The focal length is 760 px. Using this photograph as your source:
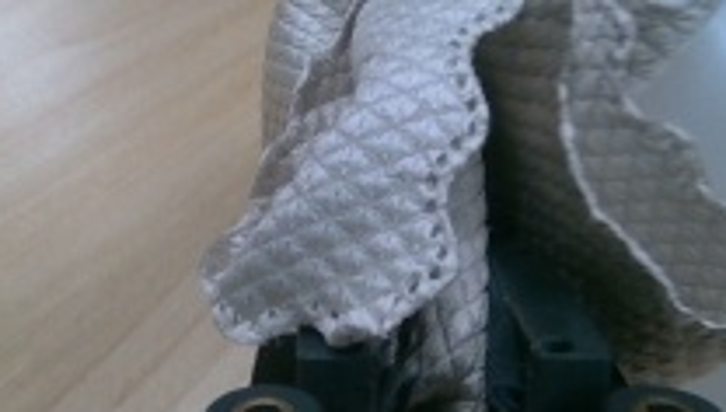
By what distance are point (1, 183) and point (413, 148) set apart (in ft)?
0.570

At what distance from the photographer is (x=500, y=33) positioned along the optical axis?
0.086 metres

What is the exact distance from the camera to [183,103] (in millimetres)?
247

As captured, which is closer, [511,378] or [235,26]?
[511,378]

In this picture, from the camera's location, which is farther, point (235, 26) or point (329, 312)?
point (235, 26)

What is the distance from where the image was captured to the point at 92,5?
0.911 feet

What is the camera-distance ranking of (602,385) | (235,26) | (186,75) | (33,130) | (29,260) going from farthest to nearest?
(235,26) → (186,75) → (33,130) → (29,260) → (602,385)

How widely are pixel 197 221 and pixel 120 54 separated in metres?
0.082

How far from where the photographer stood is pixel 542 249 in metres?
0.095

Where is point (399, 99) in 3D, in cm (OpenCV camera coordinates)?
(0.4, -1.0, 7.6)

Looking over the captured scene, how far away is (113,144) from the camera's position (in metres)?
0.229

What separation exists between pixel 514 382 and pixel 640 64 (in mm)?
37

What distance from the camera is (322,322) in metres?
0.080

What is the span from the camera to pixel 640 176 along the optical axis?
0.085 metres

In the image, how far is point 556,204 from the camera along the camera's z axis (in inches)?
3.53

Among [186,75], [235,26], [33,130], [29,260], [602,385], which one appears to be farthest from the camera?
[235,26]

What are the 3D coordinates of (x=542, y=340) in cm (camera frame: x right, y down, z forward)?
(1.8, 1.4, 7.8)

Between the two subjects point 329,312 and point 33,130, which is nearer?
point 329,312

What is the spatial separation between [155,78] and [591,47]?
0.646 ft

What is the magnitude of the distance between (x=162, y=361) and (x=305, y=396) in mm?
117

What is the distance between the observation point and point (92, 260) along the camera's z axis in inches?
7.80

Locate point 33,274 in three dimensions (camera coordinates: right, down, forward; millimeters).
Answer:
(-85, 18, 193)
